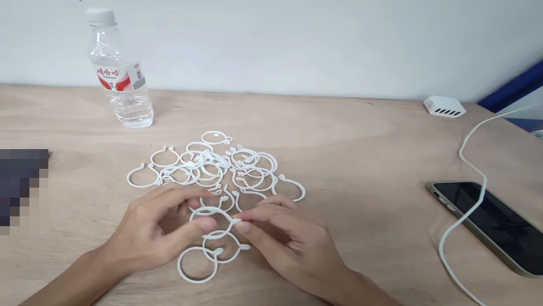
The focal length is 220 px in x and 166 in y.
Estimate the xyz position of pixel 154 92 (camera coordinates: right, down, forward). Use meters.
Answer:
(-0.275, -0.194, 0.467)

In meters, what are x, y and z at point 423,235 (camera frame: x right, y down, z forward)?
(0.179, 0.138, 0.345)

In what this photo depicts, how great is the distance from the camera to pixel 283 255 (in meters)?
0.20

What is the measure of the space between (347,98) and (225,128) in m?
0.36

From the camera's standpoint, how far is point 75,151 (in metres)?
0.28

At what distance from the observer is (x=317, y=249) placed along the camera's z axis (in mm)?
200

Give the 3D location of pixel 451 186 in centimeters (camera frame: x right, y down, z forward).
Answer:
(25.8, 6.8, 43.6)

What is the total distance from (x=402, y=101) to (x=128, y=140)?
25.97 inches

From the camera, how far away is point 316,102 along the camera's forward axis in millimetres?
589

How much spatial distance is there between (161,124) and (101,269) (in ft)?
1.07

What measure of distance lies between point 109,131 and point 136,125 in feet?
0.17

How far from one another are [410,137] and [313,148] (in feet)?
0.69

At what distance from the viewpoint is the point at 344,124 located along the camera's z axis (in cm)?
52.0

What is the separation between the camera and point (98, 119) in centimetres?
35.9

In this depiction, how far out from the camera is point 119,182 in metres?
0.26

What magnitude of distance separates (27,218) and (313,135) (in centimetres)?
48.6

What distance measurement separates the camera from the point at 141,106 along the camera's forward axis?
342mm

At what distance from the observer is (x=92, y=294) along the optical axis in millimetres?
143
